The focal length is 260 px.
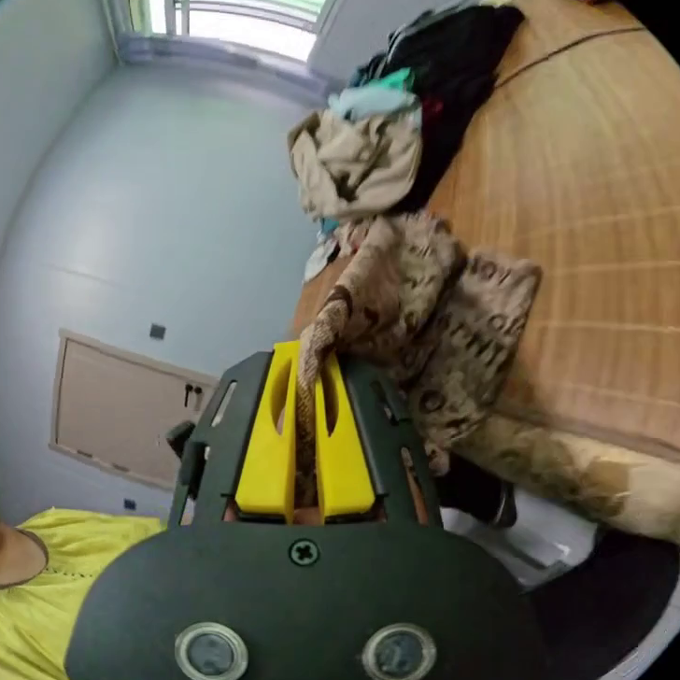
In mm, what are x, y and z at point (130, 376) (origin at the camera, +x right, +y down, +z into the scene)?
(-1526, 253, 1501)

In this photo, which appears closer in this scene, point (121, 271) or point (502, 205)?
point (502, 205)

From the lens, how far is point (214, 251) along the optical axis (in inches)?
66.27

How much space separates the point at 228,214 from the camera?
66.60 inches

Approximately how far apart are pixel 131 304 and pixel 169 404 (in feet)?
2.653

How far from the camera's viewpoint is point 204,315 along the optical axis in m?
1.702

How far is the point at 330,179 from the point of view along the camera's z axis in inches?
26.37

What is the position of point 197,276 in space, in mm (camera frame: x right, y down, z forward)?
(-1001, -466, 1657)

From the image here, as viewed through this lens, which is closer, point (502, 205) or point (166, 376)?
point (502, 205)

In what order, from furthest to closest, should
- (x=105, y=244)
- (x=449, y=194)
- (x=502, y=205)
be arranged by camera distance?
(x=105, y=244) > (x=449, y=194) > (x=502, y=205)

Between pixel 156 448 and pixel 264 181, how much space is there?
2287mm

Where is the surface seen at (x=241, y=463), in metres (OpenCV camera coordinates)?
(-0.027, 0.035, 0.064)

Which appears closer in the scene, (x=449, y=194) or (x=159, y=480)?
(x=449, y=194)

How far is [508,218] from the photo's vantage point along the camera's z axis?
0.346 m

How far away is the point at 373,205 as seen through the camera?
2.135 feet

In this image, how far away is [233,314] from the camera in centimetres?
178.2

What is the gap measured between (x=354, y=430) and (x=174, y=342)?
6.438 feet

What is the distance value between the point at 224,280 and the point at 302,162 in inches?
48.41

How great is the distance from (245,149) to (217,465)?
235.3cm

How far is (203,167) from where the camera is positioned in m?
1.576

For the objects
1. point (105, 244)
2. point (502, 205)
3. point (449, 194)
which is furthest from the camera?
point (105, 244)

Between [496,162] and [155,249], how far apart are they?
1.991 m

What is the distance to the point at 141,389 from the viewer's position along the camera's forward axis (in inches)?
61.25
